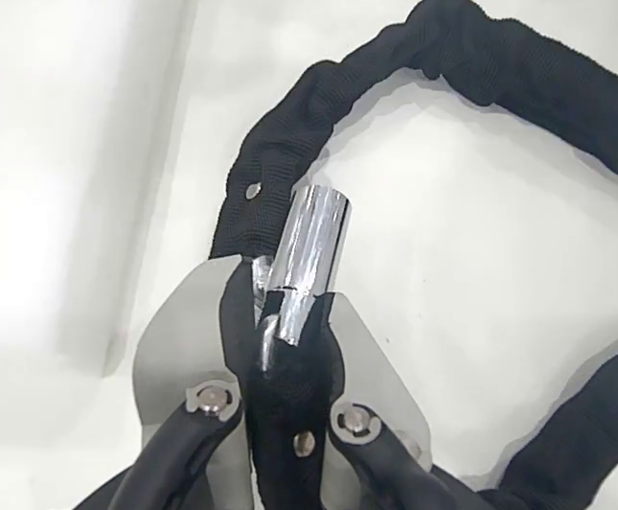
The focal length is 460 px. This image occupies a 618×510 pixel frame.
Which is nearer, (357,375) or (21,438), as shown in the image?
(357,375)

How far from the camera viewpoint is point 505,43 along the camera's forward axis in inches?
7.43

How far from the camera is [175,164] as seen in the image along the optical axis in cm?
17.6

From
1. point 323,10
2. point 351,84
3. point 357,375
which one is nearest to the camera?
point 357,375

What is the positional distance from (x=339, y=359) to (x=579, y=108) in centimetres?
15.5

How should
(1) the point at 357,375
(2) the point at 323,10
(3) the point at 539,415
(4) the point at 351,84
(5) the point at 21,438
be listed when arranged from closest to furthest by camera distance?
1. (1) the point at 357,375
2. (5) the point at 21,438
3. (3) the point at 539,415
4. (4) the point at 351,84
5. (2) the point at 323,10

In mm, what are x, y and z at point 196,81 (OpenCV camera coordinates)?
(-45, -70, 190)

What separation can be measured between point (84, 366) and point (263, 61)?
0.456ft

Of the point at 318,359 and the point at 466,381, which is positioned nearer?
the point at 318,359

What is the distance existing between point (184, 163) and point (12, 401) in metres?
0.103

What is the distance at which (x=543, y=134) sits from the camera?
0.661ft

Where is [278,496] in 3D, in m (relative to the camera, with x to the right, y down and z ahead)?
(-0.007, 0.058, 0.105)

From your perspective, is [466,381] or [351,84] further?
[351,84]

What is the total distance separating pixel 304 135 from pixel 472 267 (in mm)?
80

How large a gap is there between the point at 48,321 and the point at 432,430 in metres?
0.124

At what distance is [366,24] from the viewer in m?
0.211

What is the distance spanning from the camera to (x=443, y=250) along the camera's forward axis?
177 millimetres

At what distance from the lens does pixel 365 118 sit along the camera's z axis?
0.634 feet

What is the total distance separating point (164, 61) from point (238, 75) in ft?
0.097

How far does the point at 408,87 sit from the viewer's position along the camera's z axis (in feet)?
0.660

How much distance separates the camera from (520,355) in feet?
0.544

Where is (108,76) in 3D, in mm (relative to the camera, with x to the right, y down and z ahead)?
(-62, -55, 144)

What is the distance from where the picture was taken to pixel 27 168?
130 millimetres
